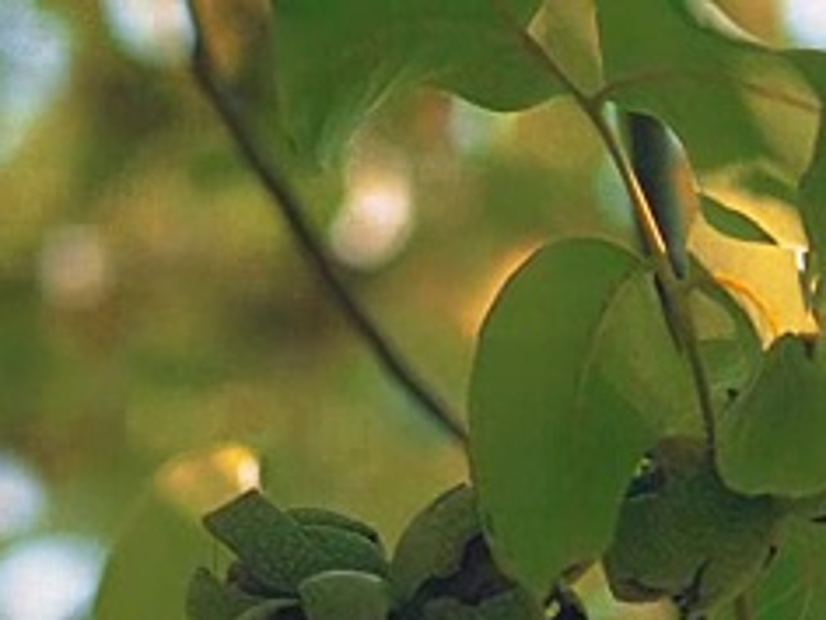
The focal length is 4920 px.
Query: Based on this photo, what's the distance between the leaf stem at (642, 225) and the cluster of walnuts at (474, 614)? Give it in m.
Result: 0.07m.
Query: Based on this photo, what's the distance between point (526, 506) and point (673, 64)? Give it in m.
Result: 0.08m.
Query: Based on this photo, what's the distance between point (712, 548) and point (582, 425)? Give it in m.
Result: 0.03m.
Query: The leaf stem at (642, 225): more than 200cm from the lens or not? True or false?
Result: False.
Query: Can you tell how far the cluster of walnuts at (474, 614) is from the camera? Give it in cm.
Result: 83cm.
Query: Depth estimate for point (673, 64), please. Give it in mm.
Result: 802mm.
